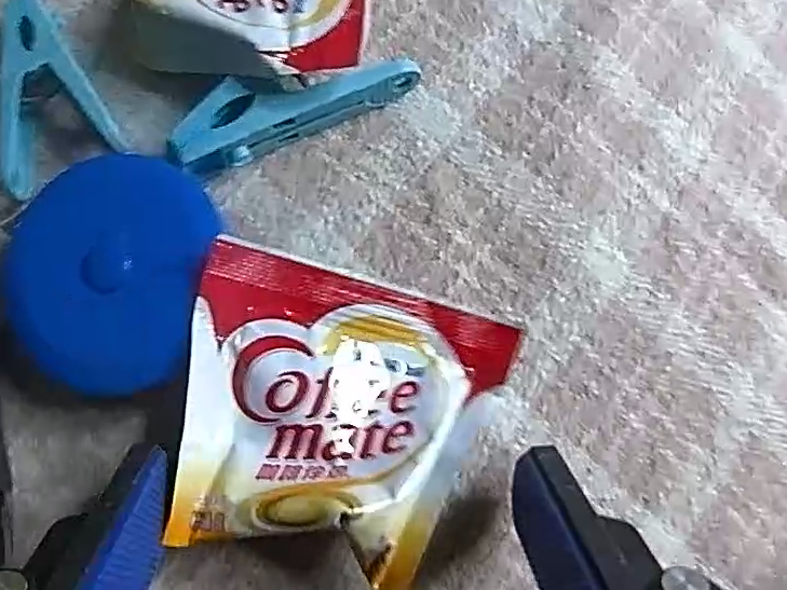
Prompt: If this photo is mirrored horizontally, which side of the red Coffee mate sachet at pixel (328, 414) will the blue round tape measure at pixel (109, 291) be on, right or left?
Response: right

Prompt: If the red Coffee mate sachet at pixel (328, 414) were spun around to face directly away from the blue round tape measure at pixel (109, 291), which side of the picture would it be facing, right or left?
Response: right

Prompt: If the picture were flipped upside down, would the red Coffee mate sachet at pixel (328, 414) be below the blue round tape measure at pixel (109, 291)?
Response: no

